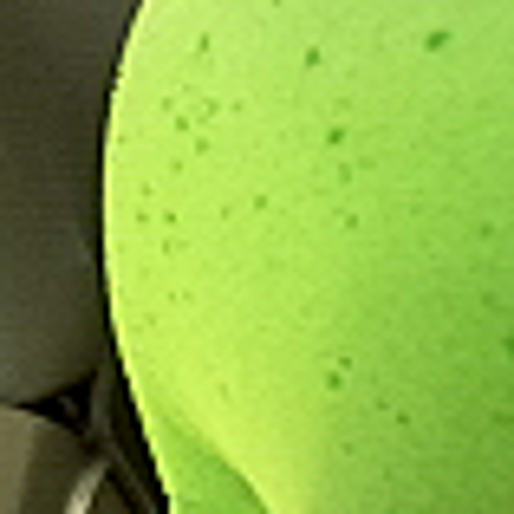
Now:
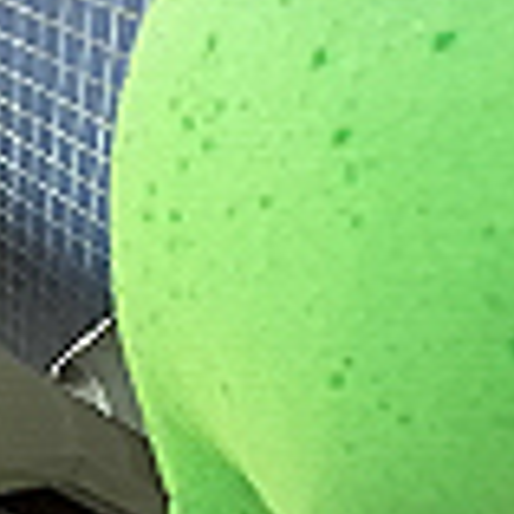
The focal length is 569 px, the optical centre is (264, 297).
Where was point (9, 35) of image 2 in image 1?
out of view
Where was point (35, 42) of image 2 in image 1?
out of view
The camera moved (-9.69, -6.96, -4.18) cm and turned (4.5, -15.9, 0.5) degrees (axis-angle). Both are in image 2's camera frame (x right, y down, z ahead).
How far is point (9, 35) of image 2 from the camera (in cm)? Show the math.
Same point in image 1: out of view, so can't triangulate
Depth by eye ≈ 90.0 cm
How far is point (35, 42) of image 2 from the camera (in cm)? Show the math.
Same point in image 1: out of view, so can't triangulate
Depth by eye ≈ 87.3 cm
